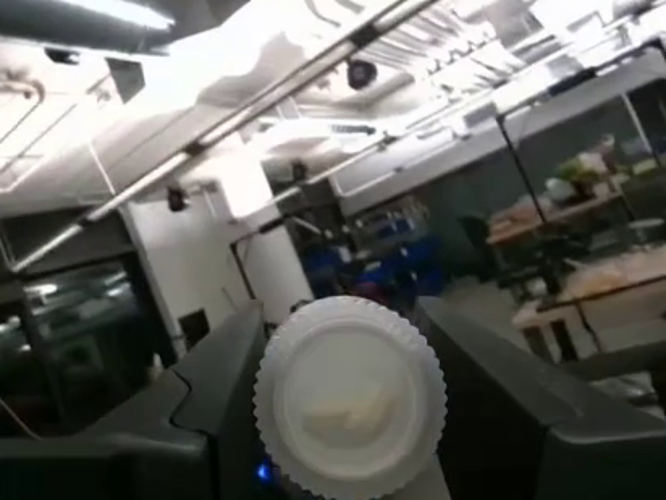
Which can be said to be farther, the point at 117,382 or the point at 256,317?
the point at 117,382

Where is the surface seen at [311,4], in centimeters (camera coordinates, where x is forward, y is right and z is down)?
(268.1, -11.7, -127.8)

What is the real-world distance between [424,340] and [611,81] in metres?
5.131

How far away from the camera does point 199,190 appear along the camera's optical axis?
5.265 meters

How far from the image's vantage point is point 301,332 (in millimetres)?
85

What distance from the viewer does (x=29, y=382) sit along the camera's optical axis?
447.1 cm

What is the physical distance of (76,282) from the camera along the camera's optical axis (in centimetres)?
493.3

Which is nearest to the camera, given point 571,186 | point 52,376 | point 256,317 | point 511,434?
point 511,434

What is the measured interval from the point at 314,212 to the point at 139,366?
2.272 meters

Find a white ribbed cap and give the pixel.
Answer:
(349,400)

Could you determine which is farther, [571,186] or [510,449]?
[571,186]

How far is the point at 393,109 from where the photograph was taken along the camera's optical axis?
4933mm

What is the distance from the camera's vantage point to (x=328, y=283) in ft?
15.792

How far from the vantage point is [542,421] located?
0.063 metres

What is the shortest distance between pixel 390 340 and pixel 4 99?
12.184 feet

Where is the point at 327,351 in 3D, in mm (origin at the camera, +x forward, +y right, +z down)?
(83, -1, 16)

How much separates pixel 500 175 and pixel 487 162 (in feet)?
0.544

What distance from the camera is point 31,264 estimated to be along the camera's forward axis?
472.2cm
